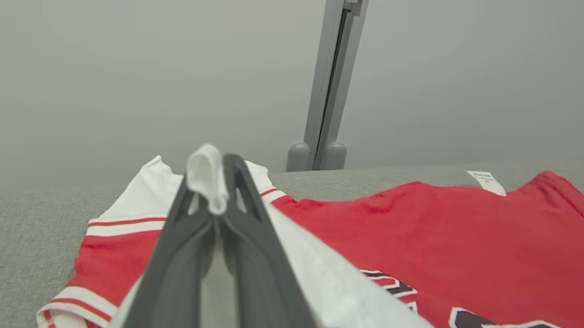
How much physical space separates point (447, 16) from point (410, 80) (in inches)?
4.58

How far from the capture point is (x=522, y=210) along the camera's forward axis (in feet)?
1.158

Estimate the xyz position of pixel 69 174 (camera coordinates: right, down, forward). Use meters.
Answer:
(-0.391, 0.021, 0.594)

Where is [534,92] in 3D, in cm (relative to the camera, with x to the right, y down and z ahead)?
(45.5, -13.8, 76.7)

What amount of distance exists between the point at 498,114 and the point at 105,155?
0.743 m

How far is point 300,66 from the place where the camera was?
611 millimetres

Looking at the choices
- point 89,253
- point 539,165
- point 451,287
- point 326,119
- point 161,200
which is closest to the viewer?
point 89,253

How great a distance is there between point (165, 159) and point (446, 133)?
1.775ft

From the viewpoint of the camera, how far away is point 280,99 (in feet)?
2.081

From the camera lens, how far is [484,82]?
0.725 m

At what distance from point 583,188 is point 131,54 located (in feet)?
1.885

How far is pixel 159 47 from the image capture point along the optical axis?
0.527 m

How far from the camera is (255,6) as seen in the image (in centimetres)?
53.7

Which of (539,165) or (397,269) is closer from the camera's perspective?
(397,269)

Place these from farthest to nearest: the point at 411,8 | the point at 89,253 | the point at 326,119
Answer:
the point at 326,119, the point at 411,8, the point at 89,253

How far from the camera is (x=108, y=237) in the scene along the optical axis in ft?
0.822

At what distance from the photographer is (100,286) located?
212mm

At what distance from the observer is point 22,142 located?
54.1cm

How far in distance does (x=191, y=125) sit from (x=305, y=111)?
0.664 ft

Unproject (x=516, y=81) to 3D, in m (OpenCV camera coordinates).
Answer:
(0.409, -0.155, 0.742)

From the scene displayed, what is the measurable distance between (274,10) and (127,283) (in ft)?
1.496

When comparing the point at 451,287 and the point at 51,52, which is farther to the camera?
the point at 51,52

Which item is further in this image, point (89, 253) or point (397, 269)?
point (397, 269)
